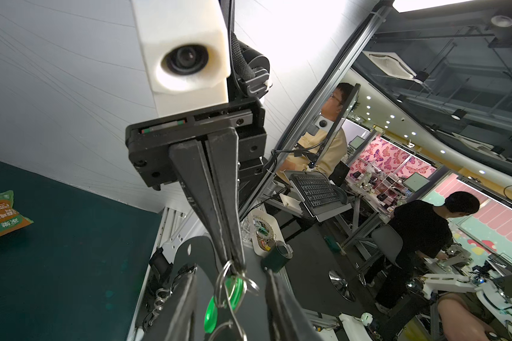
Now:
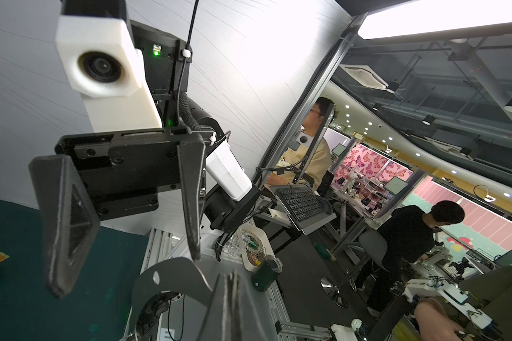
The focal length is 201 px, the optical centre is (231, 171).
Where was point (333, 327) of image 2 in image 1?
[341, 316]
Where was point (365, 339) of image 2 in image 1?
[375, 332]
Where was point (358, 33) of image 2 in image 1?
[393, 6]
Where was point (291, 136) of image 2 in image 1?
[310, 120]
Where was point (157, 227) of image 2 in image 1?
[170, 206]
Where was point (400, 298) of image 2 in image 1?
[415, 295]
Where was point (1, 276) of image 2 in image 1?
[26, 239]
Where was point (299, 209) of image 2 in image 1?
[314, 195]
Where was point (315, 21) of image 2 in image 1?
out of view
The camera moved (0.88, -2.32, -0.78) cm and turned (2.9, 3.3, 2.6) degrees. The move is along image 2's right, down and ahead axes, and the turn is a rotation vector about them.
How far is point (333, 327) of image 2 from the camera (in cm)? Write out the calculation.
Match in image 1: (341, 316)
Lens distortion: small, but non-square pixels can throw off triangulation
Depth by eye ≈ 80.4 cm
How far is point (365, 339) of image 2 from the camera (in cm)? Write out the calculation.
Match in image 1: (375, 332)
Lens distortion: small, but non-square pixels can throw off triangulation
Depth by eye ≈ 71.0 cm
